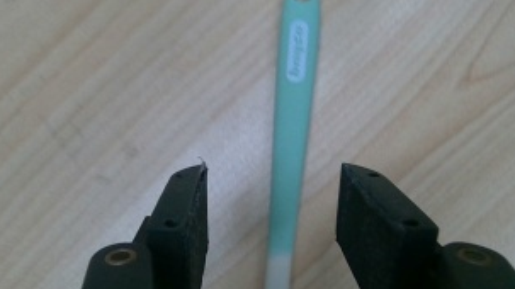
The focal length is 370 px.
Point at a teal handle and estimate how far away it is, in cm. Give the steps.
Pixel: (298, 28)
Opposite edges: (276, 113), (308, 116)
Span in the image = sqrt((308 - 276)^2 + (116 - 113)^2) = 32 px
Actual span ≈ 1.2 cm
Distance = focal length * actual span / span in the image = 370 * 1.2 / 32 = 13.9 cm
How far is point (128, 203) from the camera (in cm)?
15.1
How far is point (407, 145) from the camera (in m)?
0.14
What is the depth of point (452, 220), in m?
0.14
